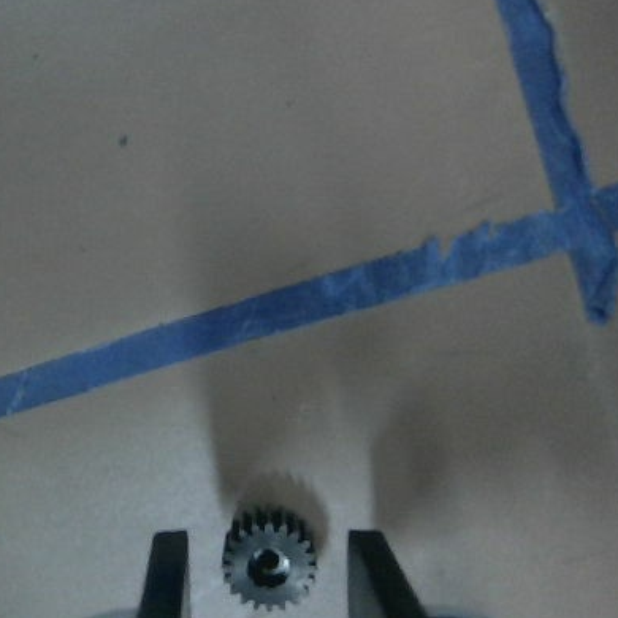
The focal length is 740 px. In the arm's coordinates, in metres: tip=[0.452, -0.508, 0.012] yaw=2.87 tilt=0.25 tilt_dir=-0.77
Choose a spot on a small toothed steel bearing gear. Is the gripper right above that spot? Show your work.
Small toothed steel bearing gear: pixel (270, 563)
Where the gripper would land: (275, 556)
Offset right in the image ≈ -0.001 m
Offset up in the image ≈ -0.002 m
Image right, in the arm's axes = (cos(yaw), sin(yaw)) = (cos(2.87), sin(2.87)) = (-0.963, 0.268)
Image up, in the arm's axes = (-sin(yaw), cos(yaw)) = (-0.268, -0.963)
Move = offset right × image right + offset up × image up = -0.001 × (-0.963, 0.268) + (-0.002) × (-0.268, -0.963) = (0.001, 0.002) m
Goal = tip + move = (0.452, -0.508) + (0.001, 0.002) = (0.453, -0.506) m
Length of the move = √(0.001² + 0.002²) = 0.002 m
Lined up (within 0.02 m)? 0.002 < 0.02, so yes
